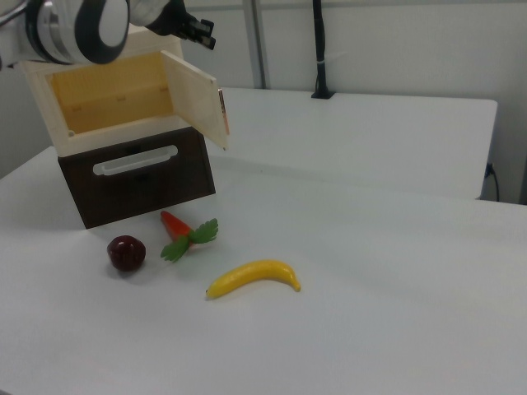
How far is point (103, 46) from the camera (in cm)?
68.1
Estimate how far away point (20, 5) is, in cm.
71.5
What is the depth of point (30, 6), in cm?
70.3
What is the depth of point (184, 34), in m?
0.863
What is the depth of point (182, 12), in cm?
82.1
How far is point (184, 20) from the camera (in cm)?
83.0
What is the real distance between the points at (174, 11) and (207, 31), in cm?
6.7
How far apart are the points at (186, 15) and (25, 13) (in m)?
0.247
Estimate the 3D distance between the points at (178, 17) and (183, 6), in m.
0.023
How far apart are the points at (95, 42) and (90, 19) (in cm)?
2.9
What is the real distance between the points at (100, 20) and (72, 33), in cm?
4.0
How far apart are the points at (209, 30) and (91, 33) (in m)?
0.242
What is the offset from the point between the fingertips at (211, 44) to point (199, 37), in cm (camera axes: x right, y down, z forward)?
-1.6, 0.3, -5.0
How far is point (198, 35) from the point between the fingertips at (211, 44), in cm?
6.3
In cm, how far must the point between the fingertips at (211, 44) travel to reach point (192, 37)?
7.8
